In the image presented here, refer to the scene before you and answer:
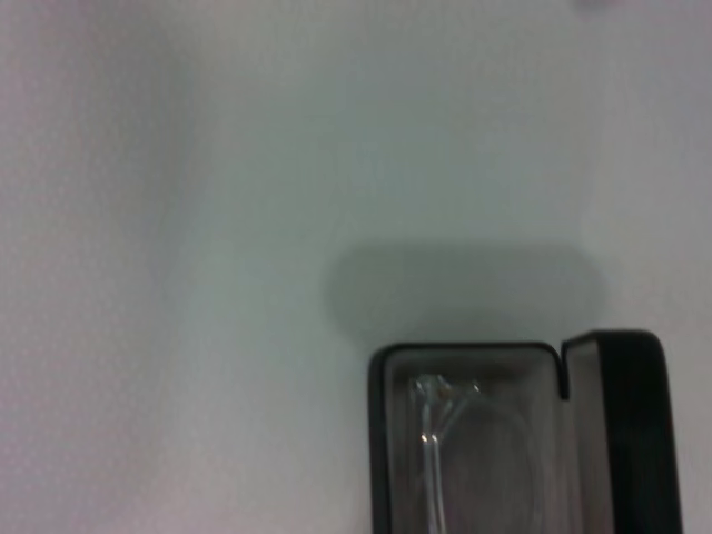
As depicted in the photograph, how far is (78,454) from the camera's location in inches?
7.99

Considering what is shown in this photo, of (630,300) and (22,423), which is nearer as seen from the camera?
(22,423)

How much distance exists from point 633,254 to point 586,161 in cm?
4.0

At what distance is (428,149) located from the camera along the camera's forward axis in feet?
0.808

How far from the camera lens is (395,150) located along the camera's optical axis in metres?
0.243

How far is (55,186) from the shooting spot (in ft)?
0.686

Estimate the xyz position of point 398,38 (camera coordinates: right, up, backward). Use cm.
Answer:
(1.3, 8.5, -24.8)

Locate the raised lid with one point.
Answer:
[623,433]

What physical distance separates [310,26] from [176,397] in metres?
0.135

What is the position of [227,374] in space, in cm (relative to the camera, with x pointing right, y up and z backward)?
(-4.4, -3.4, -21.9)

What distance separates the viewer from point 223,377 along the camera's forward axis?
0.218 m

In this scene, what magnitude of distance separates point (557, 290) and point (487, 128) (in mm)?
67

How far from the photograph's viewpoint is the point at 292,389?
0.224m

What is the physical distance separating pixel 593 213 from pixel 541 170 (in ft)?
0.088

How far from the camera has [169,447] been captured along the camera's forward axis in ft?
0.692

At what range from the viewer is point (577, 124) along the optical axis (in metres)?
0.266

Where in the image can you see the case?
(379,444)

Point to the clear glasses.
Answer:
(431, 439)

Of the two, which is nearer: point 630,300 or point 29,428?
point 29,428
